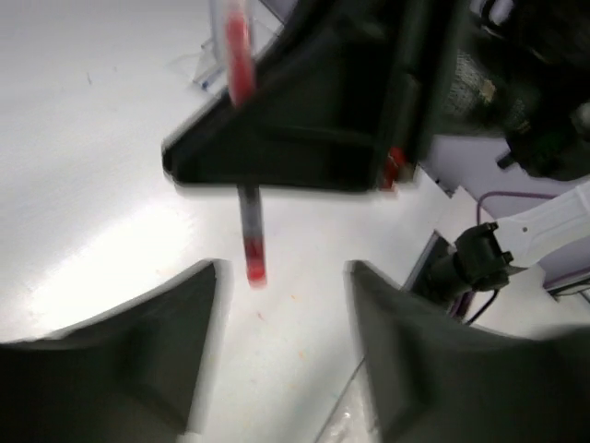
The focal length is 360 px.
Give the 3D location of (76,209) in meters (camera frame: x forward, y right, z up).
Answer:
(0.378, -0.234, 0.019)

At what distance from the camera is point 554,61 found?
17.4 centimetres

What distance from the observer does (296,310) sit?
1.487 ft

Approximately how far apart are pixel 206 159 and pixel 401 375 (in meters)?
0.095

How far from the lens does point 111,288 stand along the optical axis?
1.175 feet

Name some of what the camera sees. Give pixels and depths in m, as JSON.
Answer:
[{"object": "held pen", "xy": [251, 242], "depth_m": 0.163}]

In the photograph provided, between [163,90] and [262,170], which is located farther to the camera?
[163,90]

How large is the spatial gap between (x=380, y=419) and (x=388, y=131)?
0.335ft

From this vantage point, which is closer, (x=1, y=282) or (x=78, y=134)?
(x=1, y=282)

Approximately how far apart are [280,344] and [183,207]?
20.3 cm

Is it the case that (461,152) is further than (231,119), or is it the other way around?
(461,152)

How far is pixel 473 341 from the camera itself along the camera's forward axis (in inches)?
2.51

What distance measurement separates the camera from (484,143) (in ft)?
2.402

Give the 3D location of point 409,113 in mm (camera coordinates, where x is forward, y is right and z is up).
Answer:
(146, 45, 46)

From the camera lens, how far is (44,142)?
39.5 cm

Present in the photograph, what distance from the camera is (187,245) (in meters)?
0.422

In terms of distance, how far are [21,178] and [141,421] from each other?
393 mm

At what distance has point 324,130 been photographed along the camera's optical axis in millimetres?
142
